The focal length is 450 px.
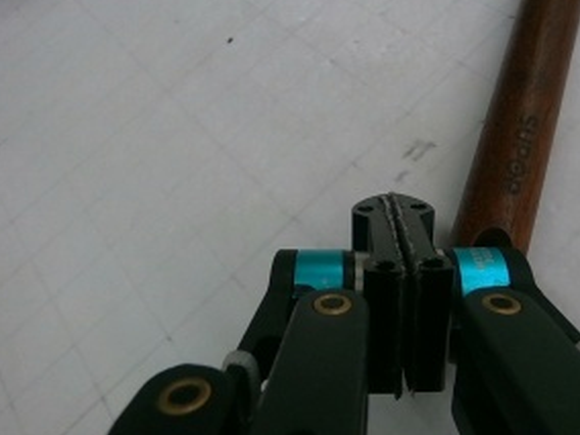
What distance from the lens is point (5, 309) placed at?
155 millimetres

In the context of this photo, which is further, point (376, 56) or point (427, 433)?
point (376, 56)

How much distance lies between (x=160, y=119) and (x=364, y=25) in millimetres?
81

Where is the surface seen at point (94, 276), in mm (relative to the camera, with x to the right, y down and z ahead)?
(-61, 19, 148)

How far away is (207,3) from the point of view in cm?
18.7

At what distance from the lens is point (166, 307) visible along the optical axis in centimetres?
13.4

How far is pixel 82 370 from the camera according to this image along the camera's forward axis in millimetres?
135

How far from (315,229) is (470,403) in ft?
0.227

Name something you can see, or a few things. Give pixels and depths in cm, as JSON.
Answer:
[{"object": "handle", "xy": [523, 103], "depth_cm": 10.8}]

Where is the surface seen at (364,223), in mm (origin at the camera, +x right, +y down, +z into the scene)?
(15, 1, 90)

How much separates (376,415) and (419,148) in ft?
0.240

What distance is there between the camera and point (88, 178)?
16.7 cm

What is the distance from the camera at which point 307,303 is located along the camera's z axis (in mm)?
68

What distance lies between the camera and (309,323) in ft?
0.209

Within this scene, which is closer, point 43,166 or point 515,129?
point 515,129

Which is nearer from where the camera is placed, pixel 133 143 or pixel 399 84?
pixel 399 84

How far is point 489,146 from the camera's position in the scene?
0.357ft

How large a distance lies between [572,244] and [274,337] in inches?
3.06
